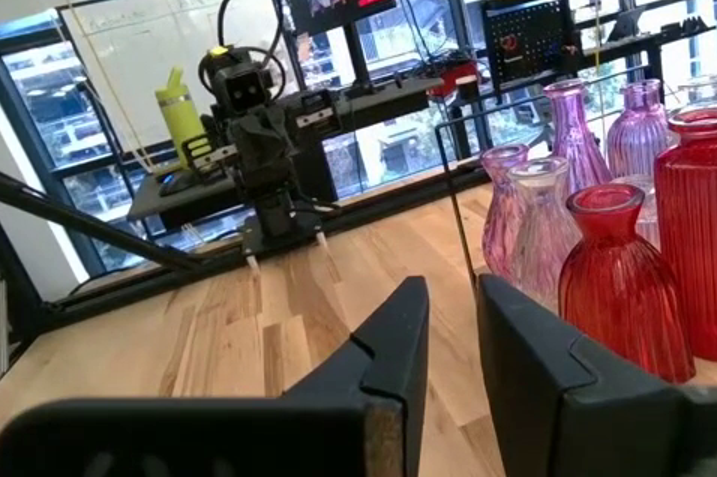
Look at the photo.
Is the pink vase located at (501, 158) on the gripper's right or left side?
right
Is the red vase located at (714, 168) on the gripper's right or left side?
right
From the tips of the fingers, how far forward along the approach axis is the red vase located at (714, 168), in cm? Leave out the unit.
13
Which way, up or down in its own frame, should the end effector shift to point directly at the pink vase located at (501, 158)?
down
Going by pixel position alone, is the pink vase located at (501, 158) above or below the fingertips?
above
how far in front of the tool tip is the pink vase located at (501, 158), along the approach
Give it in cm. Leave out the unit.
25
